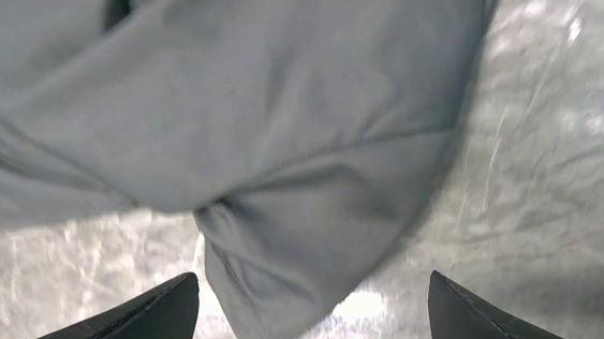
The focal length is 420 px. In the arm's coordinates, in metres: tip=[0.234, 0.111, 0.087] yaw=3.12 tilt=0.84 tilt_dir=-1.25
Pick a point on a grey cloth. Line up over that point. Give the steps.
Grey cloth: pixel (280, 107)
Going straight down, the gripper lands at: (362, 256)
Error right in the image ~ -0.052 m
Error up in the image ~ 0.077 m
Image right, in the arm's axes = (cos(yaw), sin(yaw)) = (cos(3.12), sin(3.12)) = (-1.000, 0.022)
Image up, in the arm's axes = (-sin(yaw), cos(yaw)) = (-0.022, -1.000)
Move = error right * image right + error up * image up = -0.052 * (-1.000, 0.022) + 0.077 * (-0.022, -1.000) = (0.050, -0.078) m
Goal = tip + move = (0.234, 0.111) + (0.050, -0.078) = (0.284, 0.033) m
Length of the move = sqrt(0.050**2 + (-0.078)**2) = 0.093 m
Lined up to begin with (within 0.02 m)? 0.093 >= 0.02, so no
